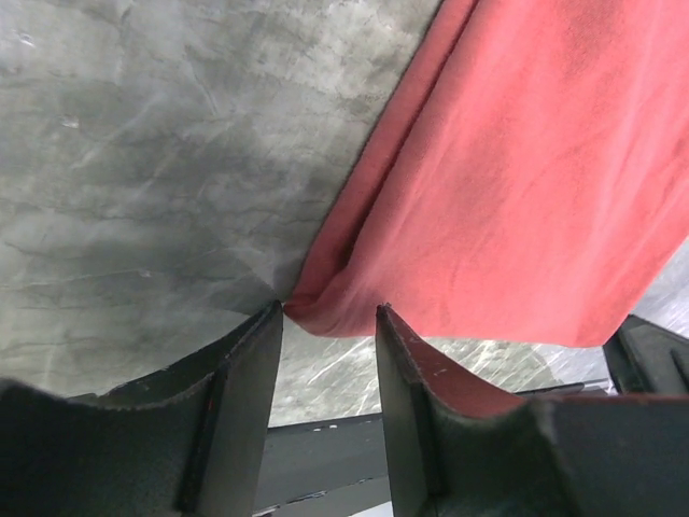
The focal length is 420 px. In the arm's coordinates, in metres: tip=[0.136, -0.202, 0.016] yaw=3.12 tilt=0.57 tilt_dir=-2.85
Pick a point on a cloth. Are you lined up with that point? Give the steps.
Cloth: pixel (512, 204)
Spot straight below the gripper: (326, 311)
Error right in the image ≈ 0.083 m
Error up in the image ≈ 0.020 m
Image right, in the arm's axes = (cos(yaw), sin(yaw)) = (cos(3.12), sin(3.12)) = (-1.000, 0.022)
Image up, in the arm's axes = (-sin(yaw), cos(yaw)) = (-0.022, -1.000)
Move = error right × image right + error up × image up = 0.083 × (-1.000, 0.022) + 0.020 × (-0.022, -1.000) = (-0.083, -0.018) m
Target = tip + move = (0.136, -0.202) + (-0.083, -0.018) = (0.053, -0.220) m
Distance to move = √((-0.083)² + (-0.018)²) = 0.085 m
Lined up (within 0.02 m)? 0.085 ≥ 0.02, so no
